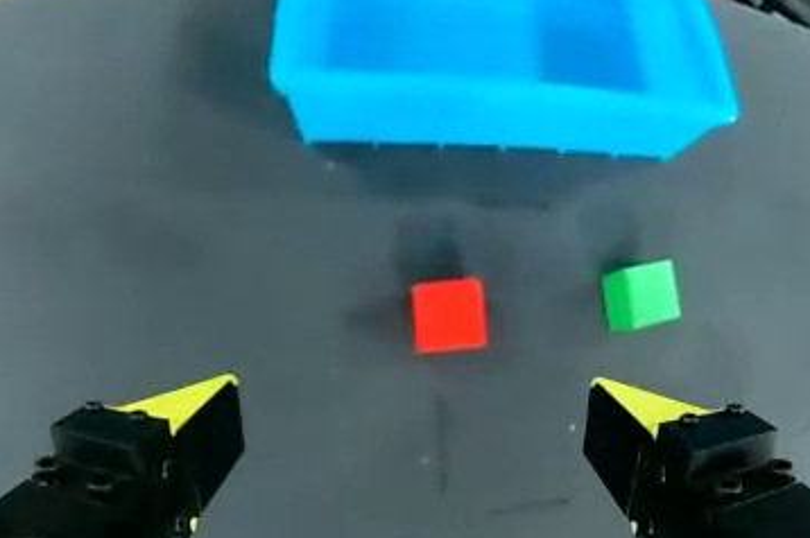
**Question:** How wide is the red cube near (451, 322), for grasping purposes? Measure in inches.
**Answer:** 1.2 in

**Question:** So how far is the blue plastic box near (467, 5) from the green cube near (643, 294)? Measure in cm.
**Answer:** 20.3 cm

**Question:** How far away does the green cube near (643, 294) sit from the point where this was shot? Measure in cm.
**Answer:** 21.5 cm

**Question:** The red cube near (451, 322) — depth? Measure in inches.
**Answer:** 8.0 in

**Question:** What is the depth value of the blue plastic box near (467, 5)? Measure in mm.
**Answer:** 285 mm

